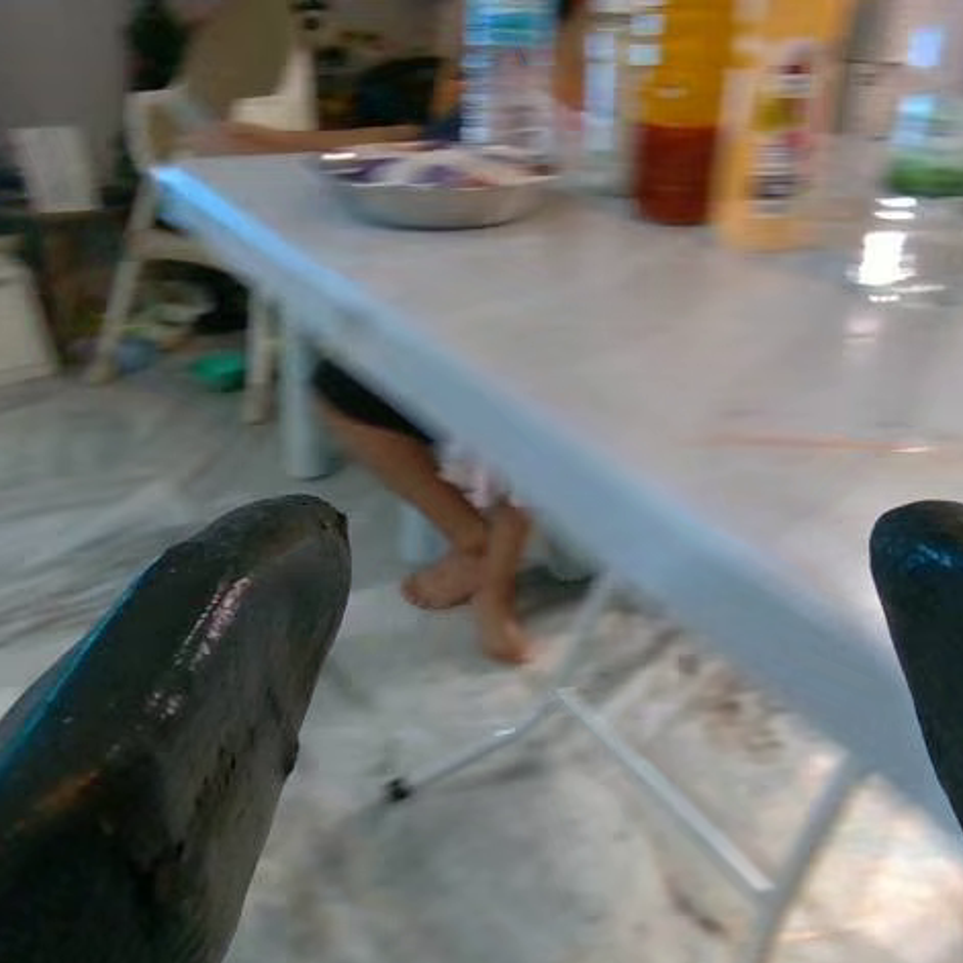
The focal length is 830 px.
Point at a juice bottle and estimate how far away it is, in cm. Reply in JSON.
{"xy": [777, 101], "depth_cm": 48.0}
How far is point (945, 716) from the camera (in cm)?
8.5
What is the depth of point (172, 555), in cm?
7.4
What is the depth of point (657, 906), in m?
0.937
